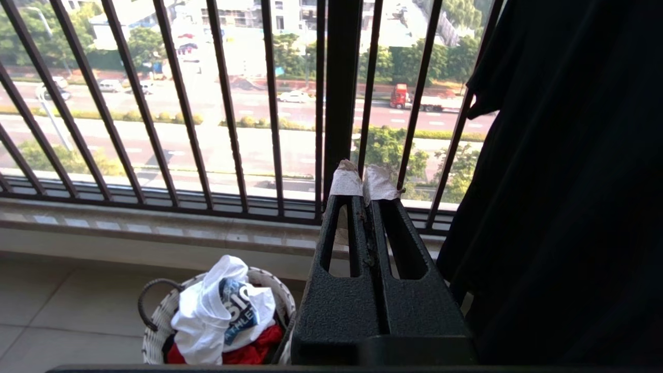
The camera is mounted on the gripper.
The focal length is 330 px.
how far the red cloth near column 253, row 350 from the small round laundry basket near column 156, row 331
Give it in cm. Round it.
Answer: That's roughly 28 cm.
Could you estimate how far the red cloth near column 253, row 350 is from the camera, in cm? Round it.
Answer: Maybe 80 cm.
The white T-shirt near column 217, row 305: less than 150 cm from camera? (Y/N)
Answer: Y
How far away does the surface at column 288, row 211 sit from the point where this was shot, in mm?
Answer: Estimated at 1176 mm.
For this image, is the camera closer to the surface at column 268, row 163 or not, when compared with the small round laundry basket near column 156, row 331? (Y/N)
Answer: N
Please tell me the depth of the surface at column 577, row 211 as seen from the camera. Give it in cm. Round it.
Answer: About 37 cm from the camera.
